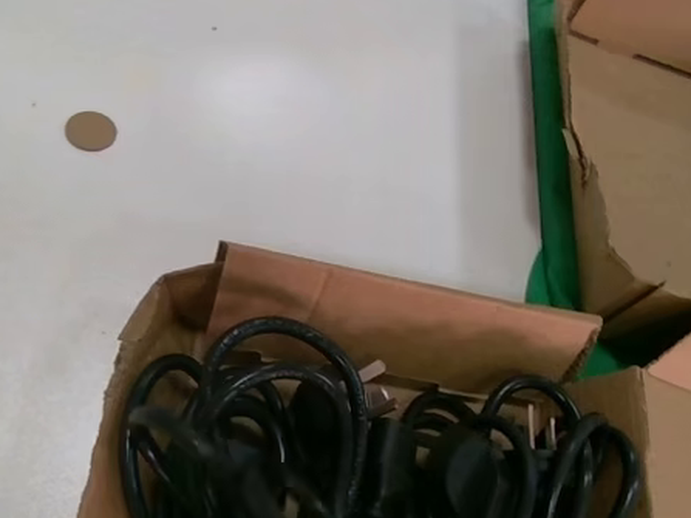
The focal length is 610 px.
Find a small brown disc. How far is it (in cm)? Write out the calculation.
Pixel: (88, 130)
Edges: (64, 132), (116, 132)
Apparent size = 116 - 64 = 52 px
True size ≈ 2.7 cm
Depth = focal length · true size / apparent size = 610 · 2.7 / 52 = 31.7 cm
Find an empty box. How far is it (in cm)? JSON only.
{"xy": [665, 155], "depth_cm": 39.8}
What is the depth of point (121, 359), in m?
0.23
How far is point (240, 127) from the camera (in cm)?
33.9
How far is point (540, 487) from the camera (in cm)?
24.4
